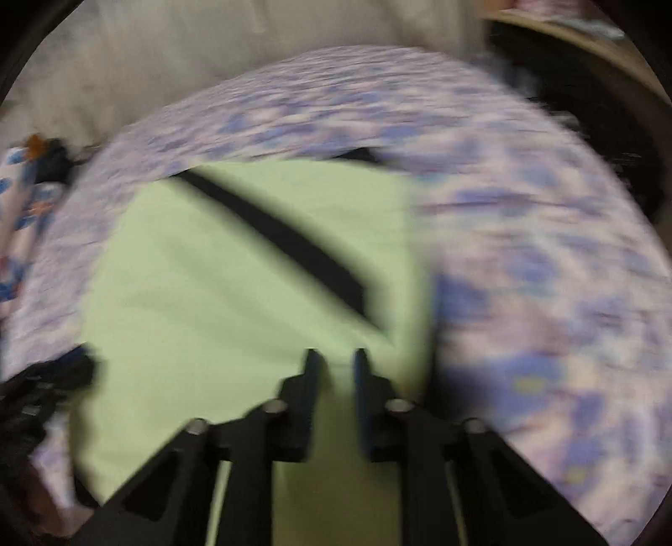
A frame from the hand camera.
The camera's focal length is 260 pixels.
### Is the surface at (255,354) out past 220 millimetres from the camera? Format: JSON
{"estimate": false}

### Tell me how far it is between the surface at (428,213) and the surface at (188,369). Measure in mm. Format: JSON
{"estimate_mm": 203}

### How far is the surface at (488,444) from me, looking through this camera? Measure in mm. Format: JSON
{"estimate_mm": 54}

